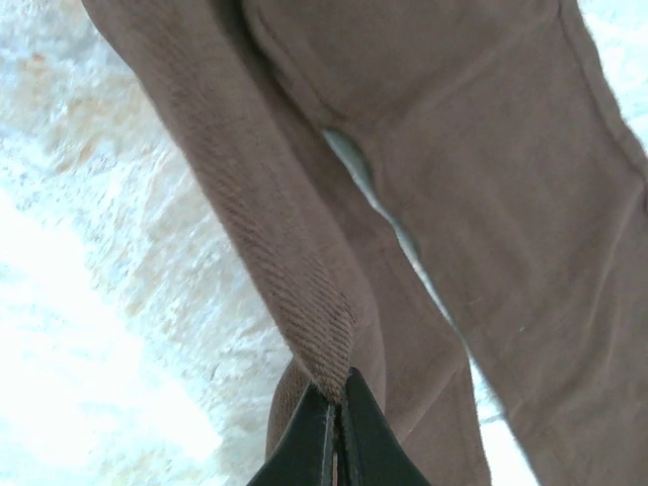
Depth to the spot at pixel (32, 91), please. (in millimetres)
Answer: 197 mm
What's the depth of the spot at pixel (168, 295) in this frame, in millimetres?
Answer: 223 mm
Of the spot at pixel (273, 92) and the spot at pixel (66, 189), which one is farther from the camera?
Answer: the spot at pixel (273, 92)
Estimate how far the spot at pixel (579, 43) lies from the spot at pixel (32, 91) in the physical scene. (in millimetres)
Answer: 372 mm
